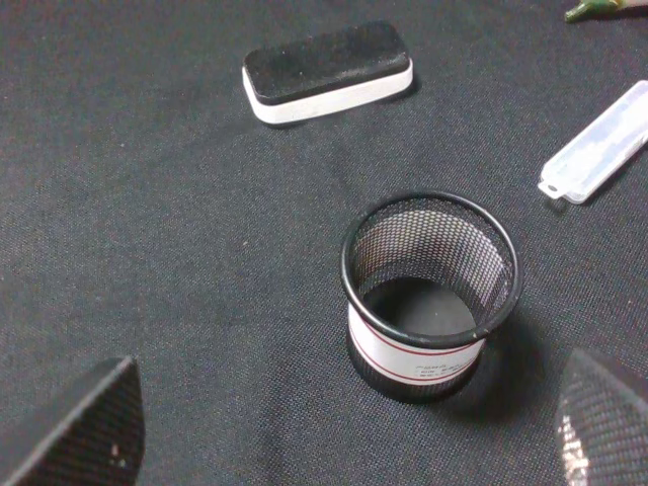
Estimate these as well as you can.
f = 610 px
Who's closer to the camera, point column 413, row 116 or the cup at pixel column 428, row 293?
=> The cup at pixel column 428, row 293 is nearer the lens.
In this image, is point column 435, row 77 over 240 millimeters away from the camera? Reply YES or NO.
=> YES
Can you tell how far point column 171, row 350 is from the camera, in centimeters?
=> 37.2 centimeters or so.
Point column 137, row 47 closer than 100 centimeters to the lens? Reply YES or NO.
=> YES
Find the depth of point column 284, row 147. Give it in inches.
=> Roughly 18.0 inches from the viewpoint.
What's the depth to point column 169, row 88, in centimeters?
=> About 49.6 centimeters.
